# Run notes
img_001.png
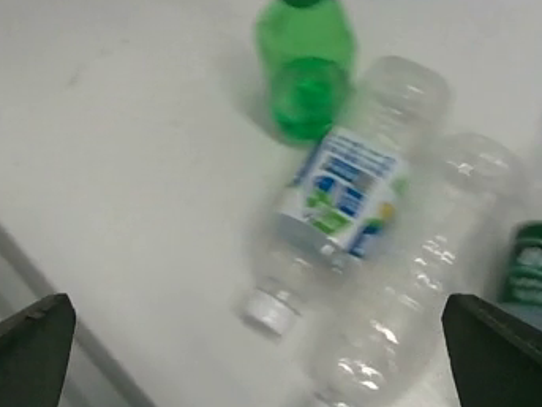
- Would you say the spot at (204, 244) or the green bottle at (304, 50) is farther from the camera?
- the spot at (204, 244)
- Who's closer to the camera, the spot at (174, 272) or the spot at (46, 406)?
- the spot at (46, 406)
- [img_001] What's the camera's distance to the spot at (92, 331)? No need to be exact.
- 0.42 m
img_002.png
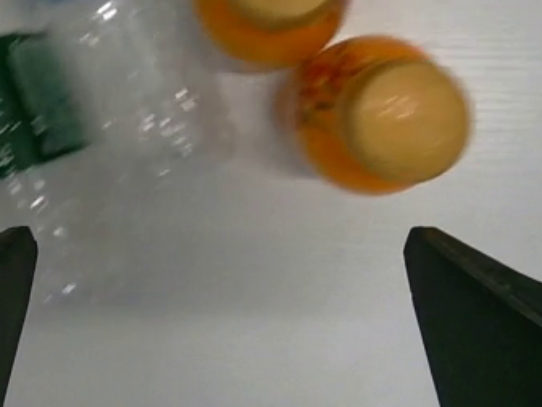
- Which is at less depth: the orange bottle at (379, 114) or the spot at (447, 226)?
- the orange bottle at (379, 114)
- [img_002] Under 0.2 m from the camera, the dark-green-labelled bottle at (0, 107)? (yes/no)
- no
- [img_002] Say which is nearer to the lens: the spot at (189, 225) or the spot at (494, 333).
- the spot at (494, 333)
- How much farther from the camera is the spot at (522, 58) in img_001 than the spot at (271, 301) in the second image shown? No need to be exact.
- 0.15 m
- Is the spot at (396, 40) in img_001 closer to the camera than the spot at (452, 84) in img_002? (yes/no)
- no
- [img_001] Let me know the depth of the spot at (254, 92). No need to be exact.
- 0.48 m
